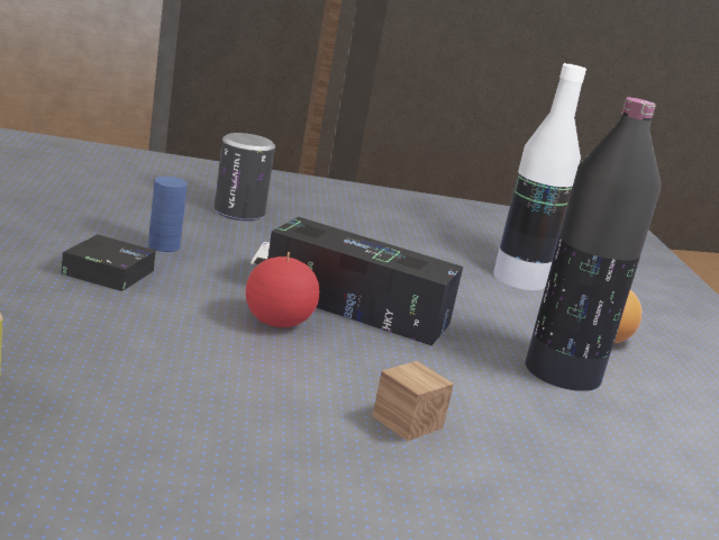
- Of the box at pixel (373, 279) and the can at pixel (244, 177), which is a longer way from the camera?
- the can
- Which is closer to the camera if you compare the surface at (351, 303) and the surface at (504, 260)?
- the surface at (351, 303)
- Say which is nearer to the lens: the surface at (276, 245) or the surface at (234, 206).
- the surface at (276, 245)
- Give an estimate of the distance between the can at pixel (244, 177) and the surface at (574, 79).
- about 46 centimeters
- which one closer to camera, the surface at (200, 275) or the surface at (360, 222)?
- the surface at (200, 275)
